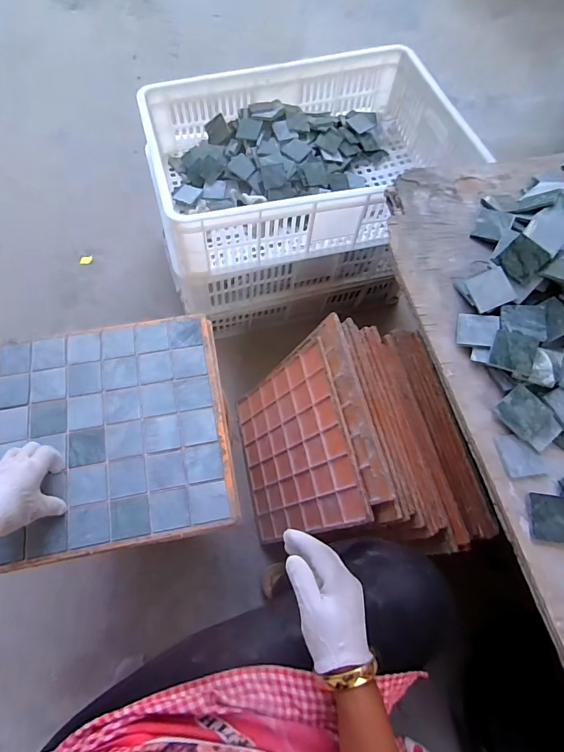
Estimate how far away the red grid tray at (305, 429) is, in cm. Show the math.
Edges: (331, 314), (370, 523)
Real size ≈ 40.9 cm
Size in pixels = √((370 − 331)² + (523 − 314)²) = 213 px
Focal length ≈ 400 px
Depth = focal length × real size / size in pixels = 400 × 40.9 / 213 = 76.8 cm
